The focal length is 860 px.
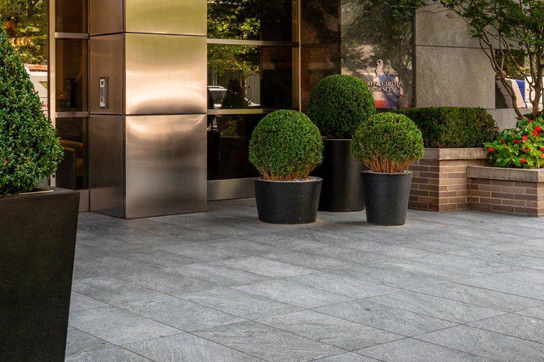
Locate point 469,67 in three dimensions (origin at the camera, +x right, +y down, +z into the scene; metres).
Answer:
(3.32, -1.93, 14.60)

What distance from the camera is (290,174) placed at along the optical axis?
407 inches

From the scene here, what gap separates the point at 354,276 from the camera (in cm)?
758

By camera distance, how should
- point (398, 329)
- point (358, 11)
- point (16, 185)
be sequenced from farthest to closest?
point (358, 11) → point (398, 329) → point (16, 185)

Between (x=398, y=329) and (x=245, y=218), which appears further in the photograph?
(x=245, y=218)

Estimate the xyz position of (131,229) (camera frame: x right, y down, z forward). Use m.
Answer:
(-1.64, 0.56, 10.11)

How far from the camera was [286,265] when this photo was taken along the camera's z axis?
314 inches

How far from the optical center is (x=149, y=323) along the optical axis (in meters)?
5.97

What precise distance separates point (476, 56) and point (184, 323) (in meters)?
10.1

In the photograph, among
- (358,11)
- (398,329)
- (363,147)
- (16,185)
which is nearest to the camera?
(16,185)

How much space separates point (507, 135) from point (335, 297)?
6.32 meters

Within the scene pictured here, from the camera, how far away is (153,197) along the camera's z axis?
11.2 meters

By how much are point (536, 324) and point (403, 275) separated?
170 centimetres

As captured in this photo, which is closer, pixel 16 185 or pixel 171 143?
pixel 16 185

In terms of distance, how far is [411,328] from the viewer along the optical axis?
5.95 meters

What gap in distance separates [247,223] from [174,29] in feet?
9.10

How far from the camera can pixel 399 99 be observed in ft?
44.5

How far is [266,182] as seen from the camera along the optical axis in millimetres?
10374

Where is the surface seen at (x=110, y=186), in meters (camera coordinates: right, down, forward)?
(-2.10, 0.06, 11.21)

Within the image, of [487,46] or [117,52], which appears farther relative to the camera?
[487,46]

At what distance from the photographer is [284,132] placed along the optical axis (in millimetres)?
10096

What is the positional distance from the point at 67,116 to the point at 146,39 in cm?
150

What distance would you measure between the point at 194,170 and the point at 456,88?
5162 mm
